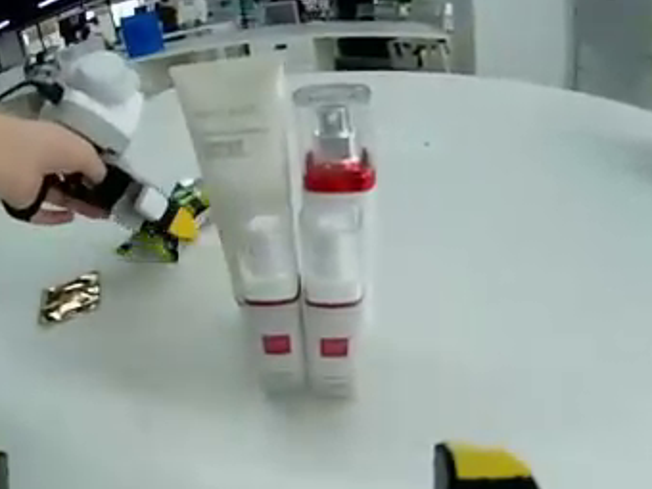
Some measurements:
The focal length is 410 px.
Question: Which is closest to the camera between the spot at 537,338 and the spot at 512,152?
[A] the spot at 537,338 [B] the spot at 512,152
Answer: [A] the spot at 537,338

Question: Tell me if the spot at 263,16 is beyond 8 meters from the camera.
[A] No [B] Yes
Answer: [A] No

Question: Checking: how far is the spot at 390,60 from the spot at 512,152?
[A] 1.702 meters [B] 2.823 meters
Answer: [B] 2.823 meters

Question: Give me the range from the camera to the spot at 58,167.
[A] 0.347 meters [B] 0.233 meters [C] 0.156 meters [D] 0.516 meters
Answer: [B] 0.233 meters

Question: Along the viewing direction, how far away is the spot at 188,413?
[A] 0.224 meters [B] 0.377 meters [C] 0.133 meters
Answer: [A] 0.224 meters

